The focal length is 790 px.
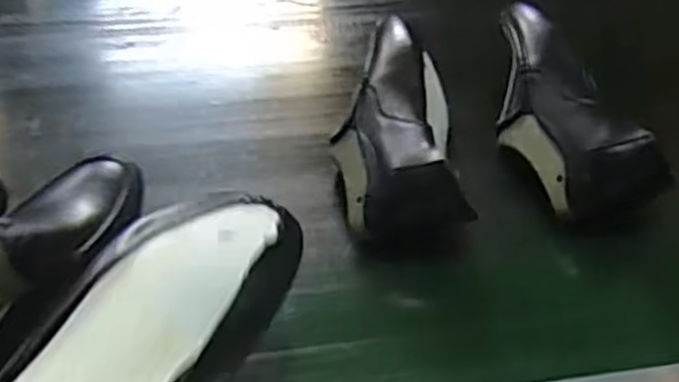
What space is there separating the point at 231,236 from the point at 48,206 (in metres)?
0.226

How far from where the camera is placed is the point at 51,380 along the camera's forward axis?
0.349 metres

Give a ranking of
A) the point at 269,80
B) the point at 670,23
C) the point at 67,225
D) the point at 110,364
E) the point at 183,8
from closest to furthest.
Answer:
the point at 110,364 < the point at 67,225 < the point at 269,80 < the point at 183,8 < the point at 670,23

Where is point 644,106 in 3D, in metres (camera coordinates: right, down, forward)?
(0.583, -0.160, 1.498)

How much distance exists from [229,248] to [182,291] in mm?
44

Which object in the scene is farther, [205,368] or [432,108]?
[432,108]

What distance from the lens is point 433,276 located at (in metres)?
0.634

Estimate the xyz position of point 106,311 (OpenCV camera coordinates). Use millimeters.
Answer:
(-114, 59, 387)

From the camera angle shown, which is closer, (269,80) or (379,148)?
(379,148)

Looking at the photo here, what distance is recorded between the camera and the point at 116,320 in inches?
15.14

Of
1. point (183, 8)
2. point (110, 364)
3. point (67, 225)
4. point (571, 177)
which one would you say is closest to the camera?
point (110, 364)

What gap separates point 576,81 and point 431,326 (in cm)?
27.6

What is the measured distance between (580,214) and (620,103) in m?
0.940

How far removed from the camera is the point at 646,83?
1490 mm

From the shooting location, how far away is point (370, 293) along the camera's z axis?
0.630m

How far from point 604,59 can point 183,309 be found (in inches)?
50.92

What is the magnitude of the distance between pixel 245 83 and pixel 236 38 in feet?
0.319

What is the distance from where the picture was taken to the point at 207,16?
0.961 m

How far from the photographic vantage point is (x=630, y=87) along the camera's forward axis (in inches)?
59.18

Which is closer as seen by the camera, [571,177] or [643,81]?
[571,177]

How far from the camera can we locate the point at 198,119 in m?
0.786

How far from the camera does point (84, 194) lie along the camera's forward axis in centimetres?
64.4

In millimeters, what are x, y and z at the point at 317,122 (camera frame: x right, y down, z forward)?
(-22, -67, 778)
